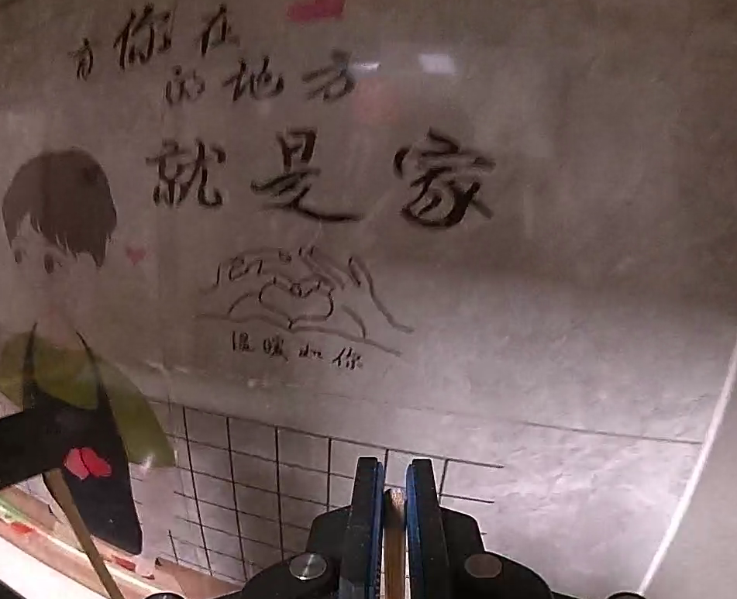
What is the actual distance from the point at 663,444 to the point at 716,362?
6.6 centimetres

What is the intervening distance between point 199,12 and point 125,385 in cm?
29.5

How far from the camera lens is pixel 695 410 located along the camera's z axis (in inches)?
10.00

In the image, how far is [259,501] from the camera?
353 mm

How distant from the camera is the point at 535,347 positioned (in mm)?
273

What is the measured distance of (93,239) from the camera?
335mm

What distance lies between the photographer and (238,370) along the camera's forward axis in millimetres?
327

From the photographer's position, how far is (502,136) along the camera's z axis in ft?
0.82

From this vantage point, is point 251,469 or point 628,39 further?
point 251,469

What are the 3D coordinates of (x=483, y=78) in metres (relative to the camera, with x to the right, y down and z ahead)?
(0.063, -0.127, 0.246)

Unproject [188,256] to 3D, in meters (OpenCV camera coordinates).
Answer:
(-0.125, -0.032, 0.316)

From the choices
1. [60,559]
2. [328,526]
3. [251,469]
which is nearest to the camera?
[328,526]

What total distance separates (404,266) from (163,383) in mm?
212

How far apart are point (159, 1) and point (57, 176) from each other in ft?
0.54

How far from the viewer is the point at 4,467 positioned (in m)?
0.12

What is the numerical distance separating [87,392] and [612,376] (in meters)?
0.42

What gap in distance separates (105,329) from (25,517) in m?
0.38

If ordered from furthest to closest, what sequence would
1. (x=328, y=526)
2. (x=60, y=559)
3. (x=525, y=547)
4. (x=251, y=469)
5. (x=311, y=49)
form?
(x=60, y=559) → (x=251, y=469) → (x=525, y=547) → (x=311, y=49) → (x=328, y=526)

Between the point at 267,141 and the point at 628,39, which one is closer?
the point at 628,39

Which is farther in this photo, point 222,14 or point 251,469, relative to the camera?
point 251,469

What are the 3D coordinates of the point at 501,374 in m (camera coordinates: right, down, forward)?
(0.081, 0.045, 0.282)

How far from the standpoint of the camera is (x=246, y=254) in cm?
30.5

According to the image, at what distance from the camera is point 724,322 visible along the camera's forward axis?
0.24 metres
